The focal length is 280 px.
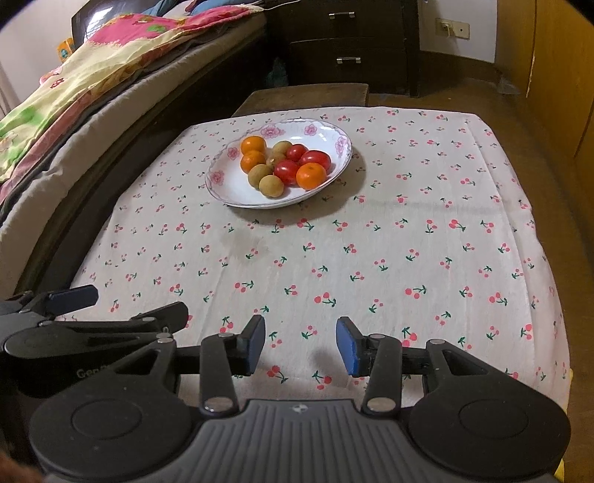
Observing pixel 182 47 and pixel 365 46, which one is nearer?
pixel 182 47

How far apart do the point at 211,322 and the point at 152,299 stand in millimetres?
86

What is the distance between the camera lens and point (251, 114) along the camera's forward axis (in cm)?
50.4

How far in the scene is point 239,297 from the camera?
0.260 metres

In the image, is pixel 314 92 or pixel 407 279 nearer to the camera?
pixel 407 279

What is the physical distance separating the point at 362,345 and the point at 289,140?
345 millimetres

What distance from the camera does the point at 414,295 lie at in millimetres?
226

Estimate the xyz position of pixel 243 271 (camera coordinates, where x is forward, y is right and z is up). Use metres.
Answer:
(0.276, -0.057, -0.013)

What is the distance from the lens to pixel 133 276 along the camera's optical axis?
300 mm

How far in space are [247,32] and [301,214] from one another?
82.0 cm

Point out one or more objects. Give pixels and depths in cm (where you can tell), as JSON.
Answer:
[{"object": "dark drawer chest", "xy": [348, 41], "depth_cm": 78.8}, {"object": "colourful quilt", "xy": [110, 55]}, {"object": "cherry-print cloth", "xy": [407, 240], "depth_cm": 25.7}, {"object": "low wooden stool", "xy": [304, 95], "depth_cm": 51.2}]

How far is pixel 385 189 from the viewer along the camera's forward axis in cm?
30.1

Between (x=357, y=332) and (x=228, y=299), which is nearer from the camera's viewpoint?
(x=357, y=332)

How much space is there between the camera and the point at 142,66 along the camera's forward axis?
40.4cm

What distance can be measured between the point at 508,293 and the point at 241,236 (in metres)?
0.281

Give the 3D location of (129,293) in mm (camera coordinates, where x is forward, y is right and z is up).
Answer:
(287, -206, -42)

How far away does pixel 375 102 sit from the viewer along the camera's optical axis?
0.924 metres

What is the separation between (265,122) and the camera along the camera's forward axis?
17.64 inches
